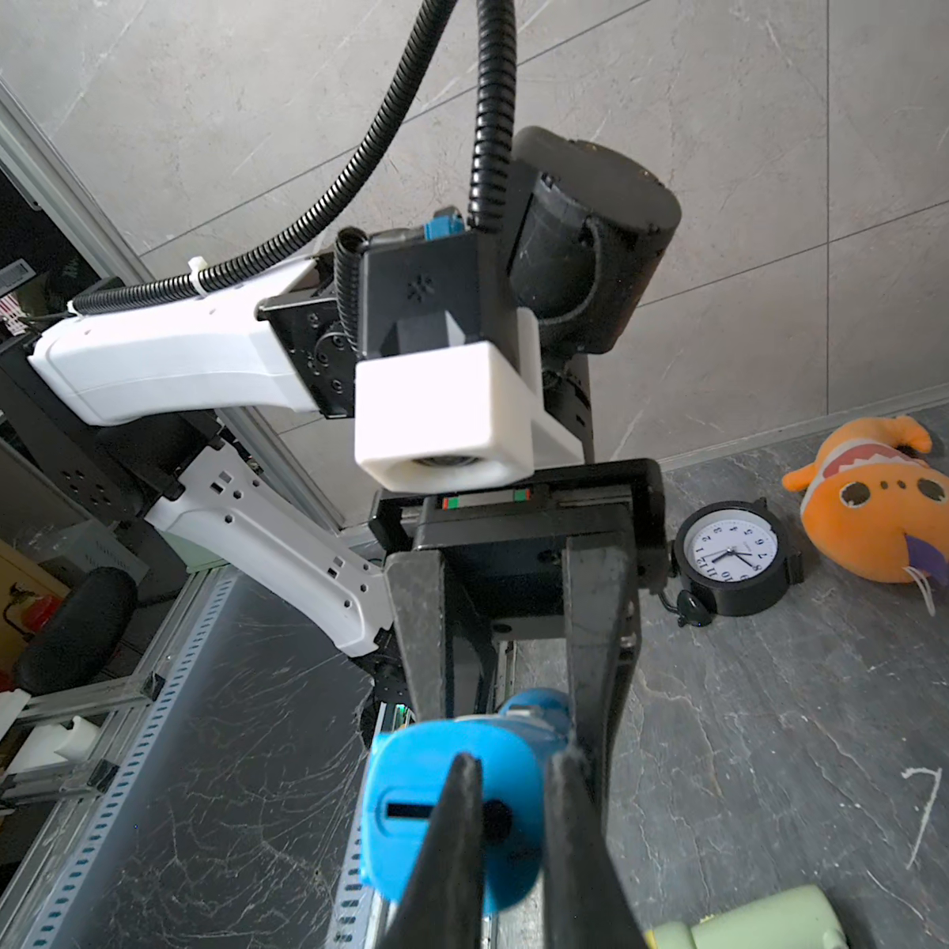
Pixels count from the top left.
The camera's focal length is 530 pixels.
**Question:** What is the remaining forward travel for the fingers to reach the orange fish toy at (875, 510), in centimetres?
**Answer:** 31.0cm

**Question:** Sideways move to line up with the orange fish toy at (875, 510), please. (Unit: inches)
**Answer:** right: 11.1in

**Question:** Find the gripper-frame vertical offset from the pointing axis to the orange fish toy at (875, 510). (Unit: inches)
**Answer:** down: 5.0in

